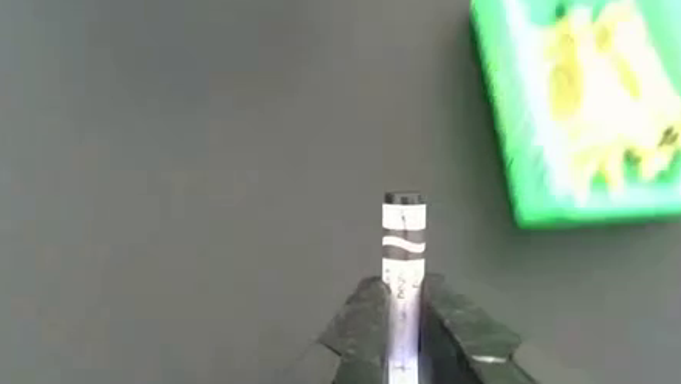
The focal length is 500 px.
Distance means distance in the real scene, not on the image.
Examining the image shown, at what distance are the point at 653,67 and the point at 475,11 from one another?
3.66 inches

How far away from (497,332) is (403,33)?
0.212 metres

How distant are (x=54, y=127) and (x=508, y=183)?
0.681ft

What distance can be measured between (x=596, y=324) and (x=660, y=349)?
0.029 metres

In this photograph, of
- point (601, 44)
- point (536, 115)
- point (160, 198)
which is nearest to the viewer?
point (536, 115)

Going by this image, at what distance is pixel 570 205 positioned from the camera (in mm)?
173

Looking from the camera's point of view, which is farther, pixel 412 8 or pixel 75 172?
pixel 412 8

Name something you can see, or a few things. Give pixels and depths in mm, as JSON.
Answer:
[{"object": "grey crayon", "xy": [403, 242], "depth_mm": 100}]

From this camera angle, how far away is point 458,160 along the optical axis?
23.8cm

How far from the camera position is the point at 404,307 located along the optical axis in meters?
0.101

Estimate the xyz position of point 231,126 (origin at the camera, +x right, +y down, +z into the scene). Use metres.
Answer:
(-0.050, -0.030, 0.236)

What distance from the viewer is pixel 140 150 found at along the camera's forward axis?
22.8cm

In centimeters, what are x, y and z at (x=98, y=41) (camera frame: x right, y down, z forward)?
(-11.6, -7.2, 24.9)

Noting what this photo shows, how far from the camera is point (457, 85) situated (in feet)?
0.833

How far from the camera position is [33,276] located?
20.4 centimetres

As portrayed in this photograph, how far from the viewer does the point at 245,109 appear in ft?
0.788

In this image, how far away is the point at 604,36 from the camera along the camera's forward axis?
0.260m

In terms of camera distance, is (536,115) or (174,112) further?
(174,112)
